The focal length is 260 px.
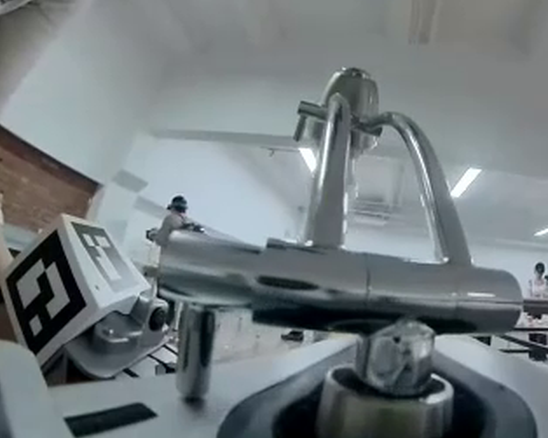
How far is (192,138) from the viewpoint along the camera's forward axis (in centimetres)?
306.9

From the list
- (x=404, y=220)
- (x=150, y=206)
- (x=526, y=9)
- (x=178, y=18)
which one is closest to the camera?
(x=526, y=9)

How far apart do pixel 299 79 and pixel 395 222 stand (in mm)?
3791

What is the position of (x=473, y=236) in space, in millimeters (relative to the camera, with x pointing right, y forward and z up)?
(4219, 4554, -453)

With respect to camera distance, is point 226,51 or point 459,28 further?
point 226,51

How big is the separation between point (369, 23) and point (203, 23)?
6.267 ft

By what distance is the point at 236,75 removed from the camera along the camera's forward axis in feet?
9.414

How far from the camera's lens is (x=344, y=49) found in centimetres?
243.9

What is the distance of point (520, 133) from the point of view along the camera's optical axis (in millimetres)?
1617

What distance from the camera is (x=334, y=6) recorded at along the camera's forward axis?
7.203ft

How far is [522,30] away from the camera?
1.473 meters

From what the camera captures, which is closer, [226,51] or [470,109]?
[470,109]

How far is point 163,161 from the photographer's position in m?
3.645

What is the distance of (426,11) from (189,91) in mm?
2708

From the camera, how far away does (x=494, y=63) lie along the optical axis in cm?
178.7

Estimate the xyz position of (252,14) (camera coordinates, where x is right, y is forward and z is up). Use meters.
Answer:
(-0.385, 2.418, 2.049)

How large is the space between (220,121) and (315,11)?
1.502 m

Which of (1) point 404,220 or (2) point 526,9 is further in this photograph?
(1) point 404,220

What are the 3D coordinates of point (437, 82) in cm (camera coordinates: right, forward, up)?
(147.2, 200.2, 135.4)

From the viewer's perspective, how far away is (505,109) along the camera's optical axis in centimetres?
170.1

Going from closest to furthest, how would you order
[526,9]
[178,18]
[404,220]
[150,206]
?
[526,9] < [178,18] < [150,206] < [404,220]

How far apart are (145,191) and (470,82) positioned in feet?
12.851

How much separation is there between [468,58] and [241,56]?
2.557 metres
